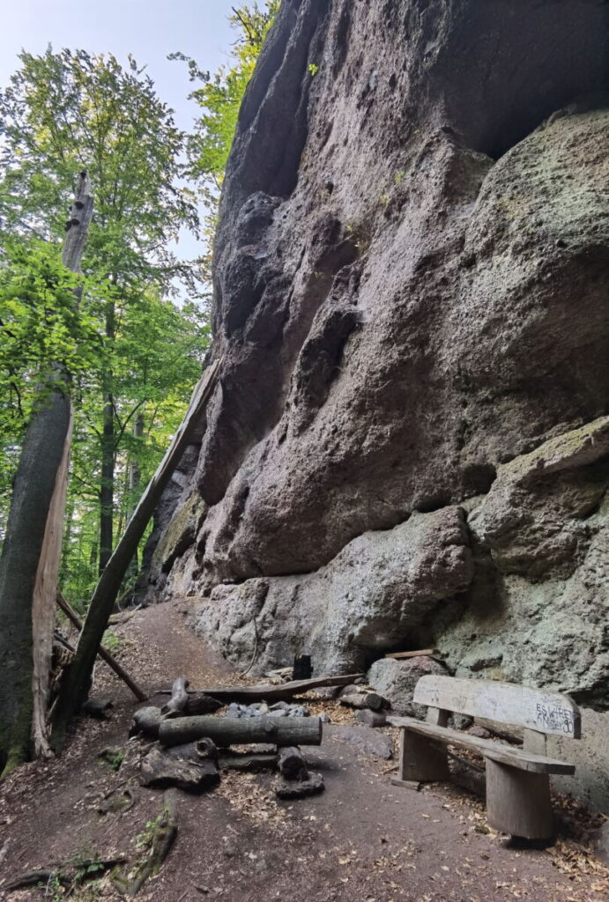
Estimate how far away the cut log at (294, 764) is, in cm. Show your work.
Opposite edges: (292, 747), (292, 781)
Real span ≈ 30.9 cm
Span in pixels = 781 - 747 = 34 px
Focal length ≈ 450 px
Distance = focal length * real span / span in pixels = 450 * 30.9 / 34 = 409.0 cm
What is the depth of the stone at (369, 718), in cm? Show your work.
Opposite edges: (355, 715), (386, 722)
Real span ≈ 37.6 cm
Span in pixels = sqrt((386 - 355)^2 + (722 - 715)^2) = 32 px
Distance = focal length * real span / span in pixels = 450 * 37.6 / 32 = 528.8 cm
